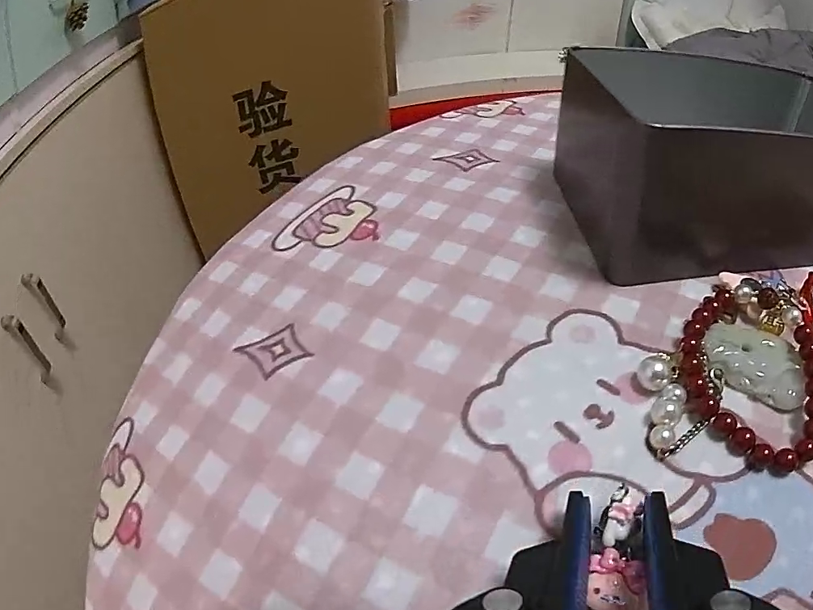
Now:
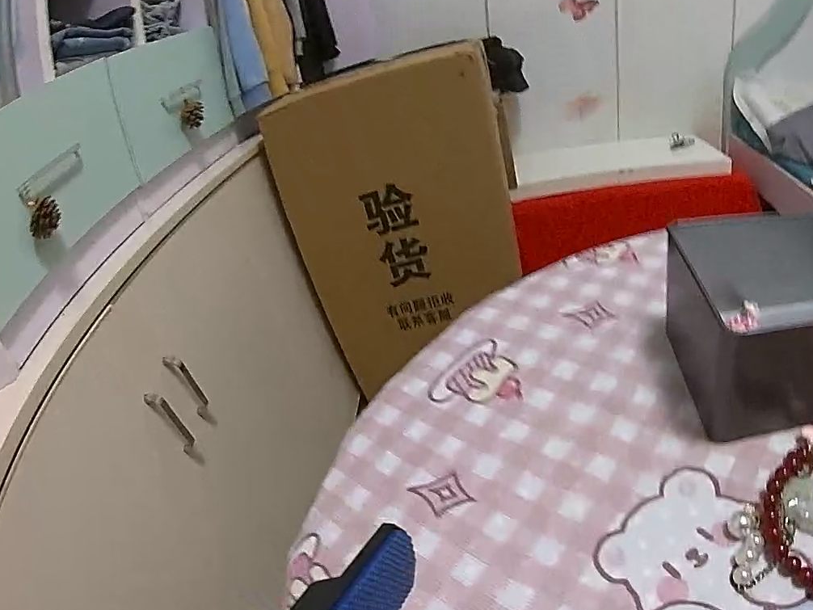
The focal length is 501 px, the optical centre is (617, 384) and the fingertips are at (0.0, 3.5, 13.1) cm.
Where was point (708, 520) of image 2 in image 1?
[610, 370]
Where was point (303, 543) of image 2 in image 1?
[116, 433]
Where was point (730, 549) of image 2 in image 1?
[642, 406]
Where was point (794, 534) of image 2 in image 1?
[723, 389]
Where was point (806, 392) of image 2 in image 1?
[721, 237]
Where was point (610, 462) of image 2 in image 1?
[483, 304]
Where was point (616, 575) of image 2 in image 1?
[492, 440]
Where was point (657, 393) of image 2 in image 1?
[542, 233]
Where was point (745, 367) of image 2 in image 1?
[652, 197]
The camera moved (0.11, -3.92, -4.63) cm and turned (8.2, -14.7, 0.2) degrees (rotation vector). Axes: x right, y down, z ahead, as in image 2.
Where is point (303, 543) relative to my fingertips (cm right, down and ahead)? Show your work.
Same point in image 1: (116, 433)
Lens distortion: too large to triangulate
Depth ≈ 19.7 cm
Right of the camera ≈ -15.1 cm
Down from the camera ≈ 7.6 cm
From the fingertips = (right, down, depth) − fingertips = (-15.1, 7.6, 19.7) − (0.0, 3.5, 13.1) = (-15.1, 4.1, 6.6) cm
Would the fingertips close on that exact spot? no
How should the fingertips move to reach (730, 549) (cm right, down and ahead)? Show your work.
Same point in image 1: (642, 406)
Lens distortion: too large to triangulate
Depth ≈ 19.4 cm
Right of the camera ≈ 4.6 cm
Down from the camera ≈ 6.8 cm
From the fingertips = (right, down, depth) − fingertips = (4.6, 6.8, 19.4) − (0.0, 3.5, 13.1) = (4.6, 3.3, 6.3) cm
Would the fingertips close on that exact spot? no
